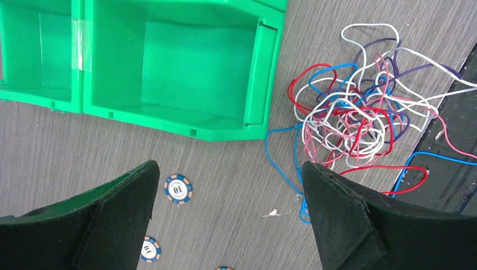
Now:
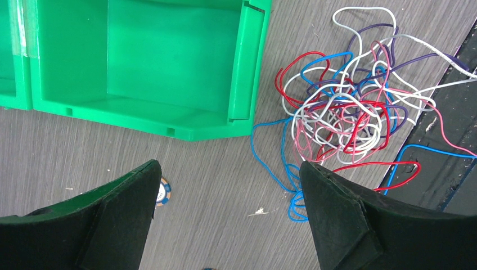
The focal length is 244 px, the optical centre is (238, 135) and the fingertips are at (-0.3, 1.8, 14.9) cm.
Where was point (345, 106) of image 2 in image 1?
[349, 112]
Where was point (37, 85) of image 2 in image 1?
[87, 93]
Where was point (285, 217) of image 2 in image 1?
[297, 219]
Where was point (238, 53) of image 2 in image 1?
[253, 65]
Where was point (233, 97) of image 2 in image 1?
[248, 104]
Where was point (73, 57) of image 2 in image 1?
[116, 70]
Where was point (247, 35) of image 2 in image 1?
[261, 50]
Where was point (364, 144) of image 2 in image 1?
[367, 148]
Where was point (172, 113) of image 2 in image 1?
[195, 118]
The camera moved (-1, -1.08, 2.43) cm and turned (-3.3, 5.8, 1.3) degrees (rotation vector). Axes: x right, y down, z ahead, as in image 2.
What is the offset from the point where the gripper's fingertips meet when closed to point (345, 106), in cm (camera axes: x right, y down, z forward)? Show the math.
In image 1: (349, 112)
Lens distortion: small
With the camera's turn undone = (349, 112) rotated by (3.3, -5.8, -1.3) degrees = (320, 97)
Shift in x = 320 − 345 = -25 px
Pixels from centre = 320 − 238 = 82 px
Depth = (focal length × move right − pixels from centre × move ahead) / shift = (244 × (-1) − 82 × 2.43) / (-25) = (-244 − 199.26) / (-25) = -443.26 / (-25) = 17.7 cm
Right of the camera = (x − centre x) × depth / focal length = (345 − 238) × 17.7 / 244 = 7.8 cm
Down from the camera = (y − centre y) × depth / focal length = (106 − 135) × 17.7 / 244 = -2.1 cm
Offset = (right, down, depth) − fingertips = (7.8, -2.1, 17.7) − (-0.3, 1.8, 14.9) = (8.1, -3.9, 2.8) cm
Would the fingertips close on that exact spot? no
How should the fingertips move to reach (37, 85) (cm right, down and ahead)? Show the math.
In image 1: (87, 93)
Lens distortion: small, but there's too little parallax to triangulate reliably
Depth ≈ 19.4 cm
Right of the camera ≈ -16.2 cm
Down from the camera ≈ -4.1 cm
Offset = (right, down, depth) − fingertips = (-16.2, -4.1, 19.4) − (-0.3, 1.8, 14.9) = (-15.9, -5.9, 4.5) cm
Would the fingertips close on that exact spot? no
